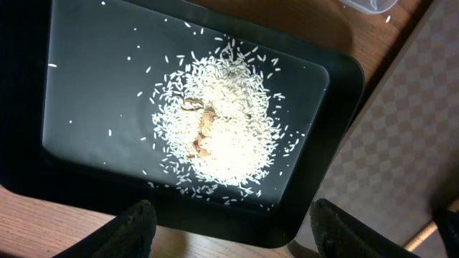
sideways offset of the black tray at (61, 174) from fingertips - 17 centimeters to the left.
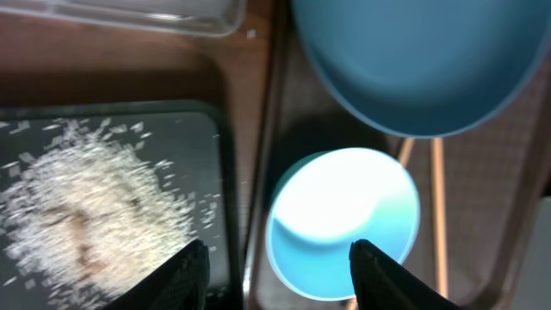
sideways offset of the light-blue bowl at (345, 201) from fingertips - 6 centimeters to the right.
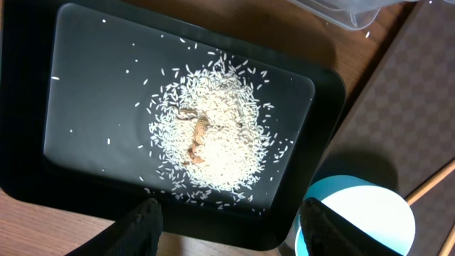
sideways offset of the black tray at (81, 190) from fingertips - 15 centimeters to the left.
